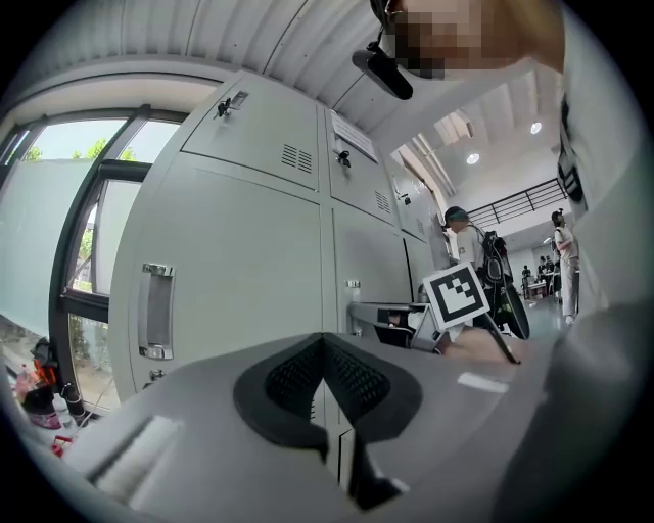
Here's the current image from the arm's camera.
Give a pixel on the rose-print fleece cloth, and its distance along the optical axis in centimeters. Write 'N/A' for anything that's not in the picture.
N/A
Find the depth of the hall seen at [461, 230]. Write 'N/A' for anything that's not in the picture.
102.7cm
